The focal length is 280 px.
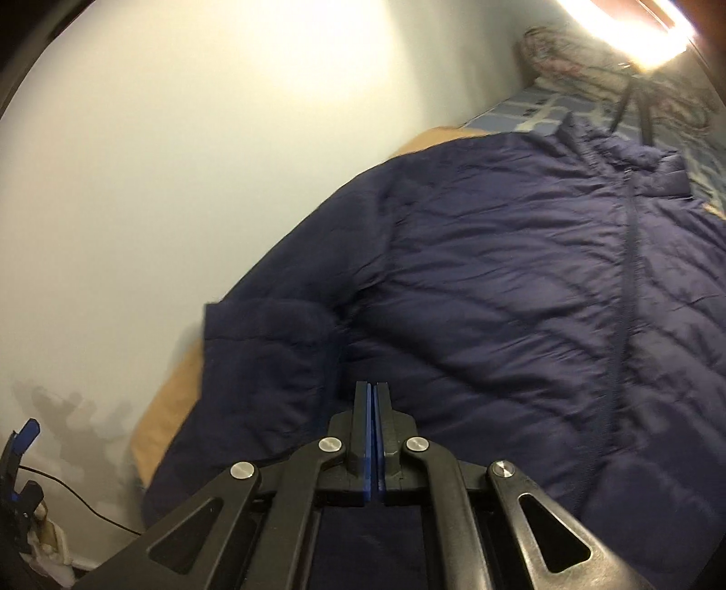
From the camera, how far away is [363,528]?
12.7cm

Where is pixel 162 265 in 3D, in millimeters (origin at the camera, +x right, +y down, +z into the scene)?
(-247, -60, 279)

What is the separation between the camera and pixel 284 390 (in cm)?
21.1

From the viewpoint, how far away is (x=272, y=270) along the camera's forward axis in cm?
30.8

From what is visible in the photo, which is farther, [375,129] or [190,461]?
[375,129]

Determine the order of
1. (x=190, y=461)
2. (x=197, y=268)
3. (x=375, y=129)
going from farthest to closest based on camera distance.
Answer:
1. (x=375, y=129)
2. (x=197, y=268)
3. (x=190, y=461)

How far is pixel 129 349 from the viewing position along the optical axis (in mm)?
281

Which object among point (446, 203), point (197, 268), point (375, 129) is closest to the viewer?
point (446, 203)

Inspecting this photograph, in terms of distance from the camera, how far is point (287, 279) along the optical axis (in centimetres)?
28.6

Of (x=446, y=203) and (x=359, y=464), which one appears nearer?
(x=359, y=464)

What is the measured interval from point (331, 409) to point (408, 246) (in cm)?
15.0

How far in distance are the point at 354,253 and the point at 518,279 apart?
0.490 feet

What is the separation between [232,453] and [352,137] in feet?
1.433

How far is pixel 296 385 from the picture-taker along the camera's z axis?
21.0 cm

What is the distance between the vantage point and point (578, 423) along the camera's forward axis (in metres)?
0.111

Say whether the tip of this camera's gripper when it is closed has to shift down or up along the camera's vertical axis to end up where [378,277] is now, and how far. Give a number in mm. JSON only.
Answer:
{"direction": "up", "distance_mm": 68}

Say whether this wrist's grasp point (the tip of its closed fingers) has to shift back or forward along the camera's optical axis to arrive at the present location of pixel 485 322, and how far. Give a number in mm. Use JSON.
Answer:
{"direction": "forward", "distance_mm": 47}

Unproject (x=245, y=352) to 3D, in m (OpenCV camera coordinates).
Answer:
(-0.112, 0.036, 0.249)

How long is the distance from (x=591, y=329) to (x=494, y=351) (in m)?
0.070

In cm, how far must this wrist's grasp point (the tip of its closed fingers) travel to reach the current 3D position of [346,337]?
9.2

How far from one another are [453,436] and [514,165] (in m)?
0.299

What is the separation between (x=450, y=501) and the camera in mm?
54

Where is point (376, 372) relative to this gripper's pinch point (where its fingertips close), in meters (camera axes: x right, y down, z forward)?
(0.008, 0.003, 0.061)

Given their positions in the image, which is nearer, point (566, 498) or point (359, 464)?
point (359, 464)

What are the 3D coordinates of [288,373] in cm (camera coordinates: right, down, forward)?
(-6.1, 4.8, 21.9)

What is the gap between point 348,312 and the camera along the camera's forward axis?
230mm

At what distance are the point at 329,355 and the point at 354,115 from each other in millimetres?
366
